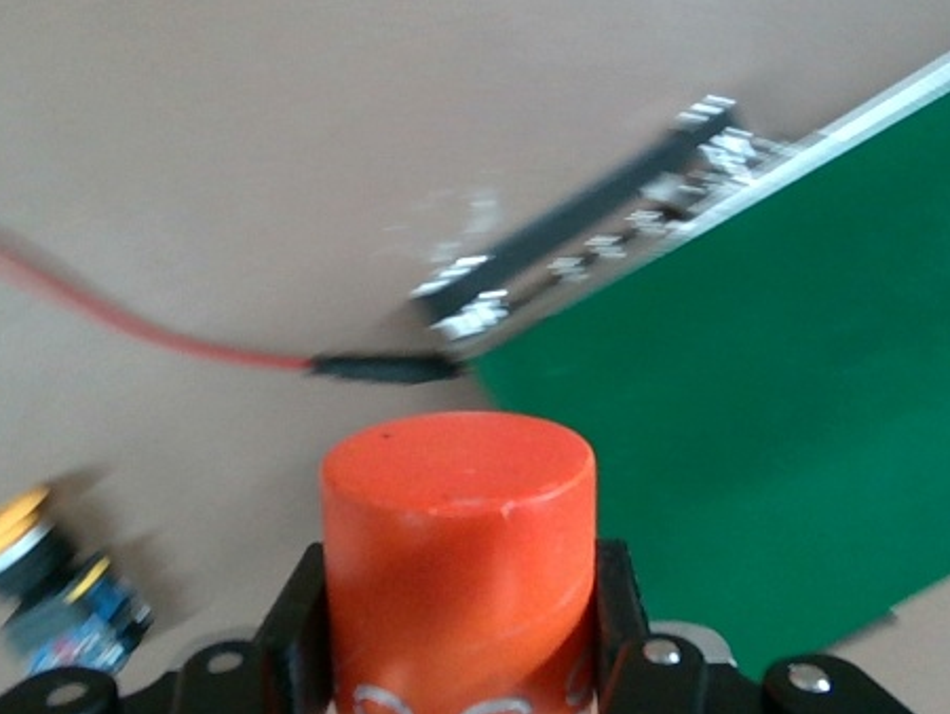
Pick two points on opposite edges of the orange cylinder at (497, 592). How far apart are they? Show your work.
True span ~ 4.2 cm
Edge pixels: (328, 592), (592, 592)
Apparent span = 592 - 328 = 264 px
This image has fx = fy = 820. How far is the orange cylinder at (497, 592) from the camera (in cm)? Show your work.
Distance = focal length * true span / apparent span = 820 * 4.2 / 264 = 13.0 cm
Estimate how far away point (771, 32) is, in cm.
30.8
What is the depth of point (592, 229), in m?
0.266
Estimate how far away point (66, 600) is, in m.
0.315
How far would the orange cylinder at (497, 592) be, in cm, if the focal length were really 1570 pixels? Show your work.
Distance = focal length * true span / apparent span = 1570 * 4.2 / 264 = 25.0 cm
